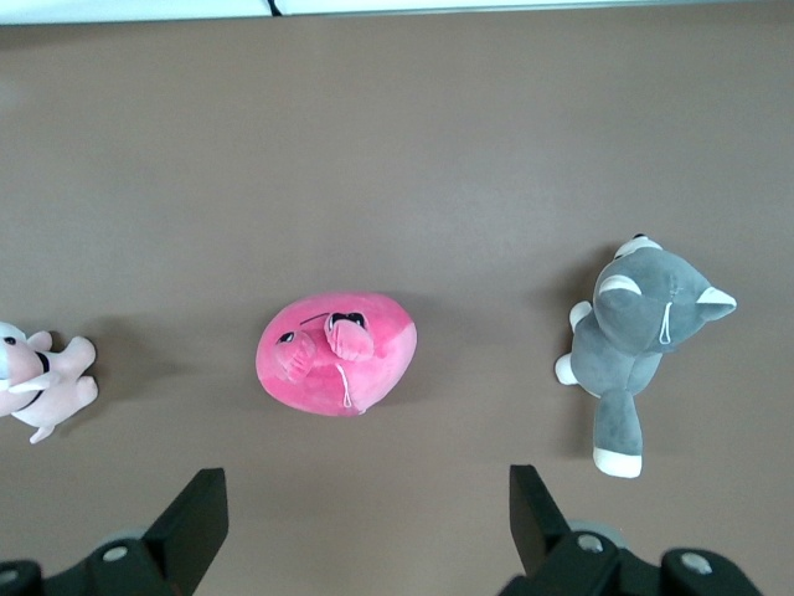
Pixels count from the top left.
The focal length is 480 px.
<question>Could you tell me how far to the left or right the grey husky plush is from the fingers? Round it. Reply in plain English.</question>
<answer>The horizontal offset in the image from the tool tip to the grey husky plush is 27cm to the right.</answer>
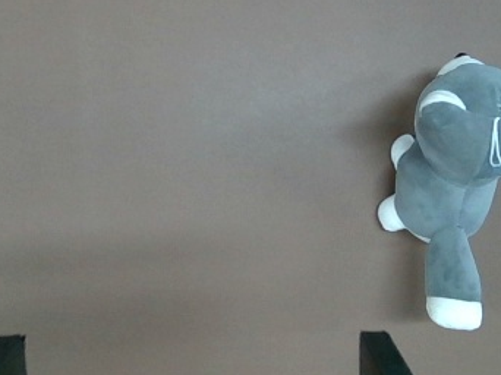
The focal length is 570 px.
<question>Could you tell me how far to the left or right the grey husky plush is from the fingers? Round it. Reply in plain English.</question>
<answer>The horizontal offset in the image from the tool tip to the grey husky plush is 24cm to the right.</answer>
